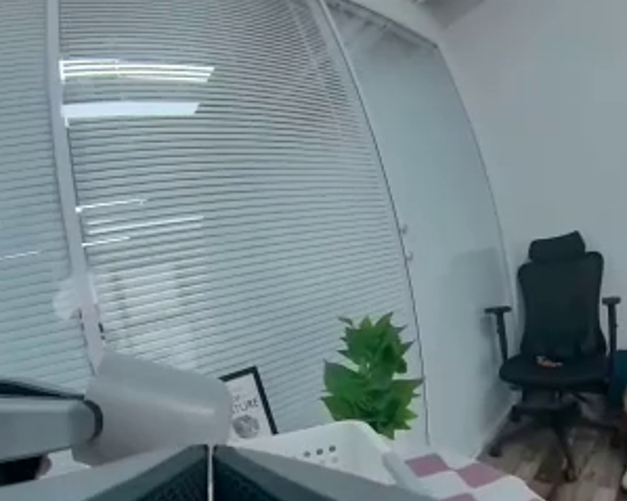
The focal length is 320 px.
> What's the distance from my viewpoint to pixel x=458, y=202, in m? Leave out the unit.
1.612
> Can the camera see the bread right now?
no
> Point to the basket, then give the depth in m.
x=315, y=449, 0.345 metres
